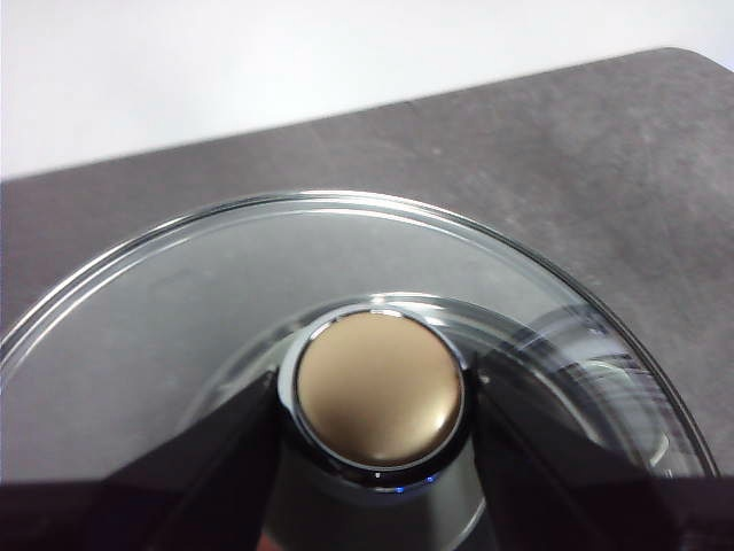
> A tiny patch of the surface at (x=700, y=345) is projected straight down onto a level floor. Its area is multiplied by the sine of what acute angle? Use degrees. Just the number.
90
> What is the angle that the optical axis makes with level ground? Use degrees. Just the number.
48
